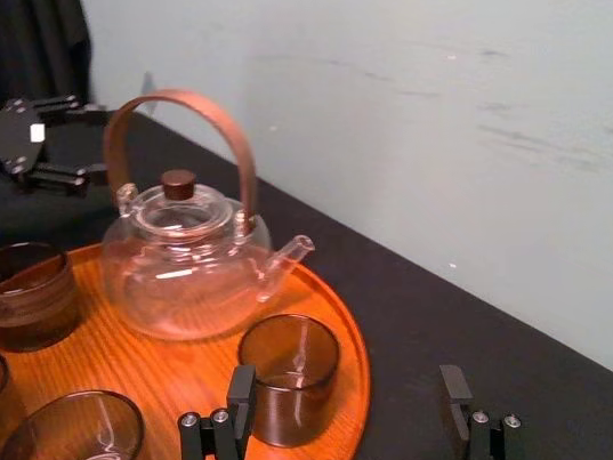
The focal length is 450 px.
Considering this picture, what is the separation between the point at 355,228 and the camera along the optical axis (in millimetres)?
554

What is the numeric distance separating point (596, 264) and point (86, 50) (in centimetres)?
100.2

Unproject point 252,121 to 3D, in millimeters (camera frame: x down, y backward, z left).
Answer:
(-153, -644, 75)

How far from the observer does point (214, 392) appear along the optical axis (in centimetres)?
32.6

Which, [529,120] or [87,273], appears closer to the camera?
[529,120]

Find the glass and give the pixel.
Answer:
[289,374]

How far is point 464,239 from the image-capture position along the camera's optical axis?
0.444 m

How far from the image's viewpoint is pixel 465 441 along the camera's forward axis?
0.145 m

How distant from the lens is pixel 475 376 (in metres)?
0.352

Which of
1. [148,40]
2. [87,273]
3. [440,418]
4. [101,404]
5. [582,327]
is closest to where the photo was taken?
[101,404]

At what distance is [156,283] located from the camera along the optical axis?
0.340 meters

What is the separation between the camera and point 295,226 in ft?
1.789

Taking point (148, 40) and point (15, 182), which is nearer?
point (15, 182)

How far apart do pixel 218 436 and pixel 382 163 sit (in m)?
0.389

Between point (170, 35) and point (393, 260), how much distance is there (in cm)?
52.1

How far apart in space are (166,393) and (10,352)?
129 millimetres

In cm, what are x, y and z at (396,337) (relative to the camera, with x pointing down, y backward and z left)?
(9.4, -38.8, -7.9)

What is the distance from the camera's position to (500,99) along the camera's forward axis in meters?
0.376
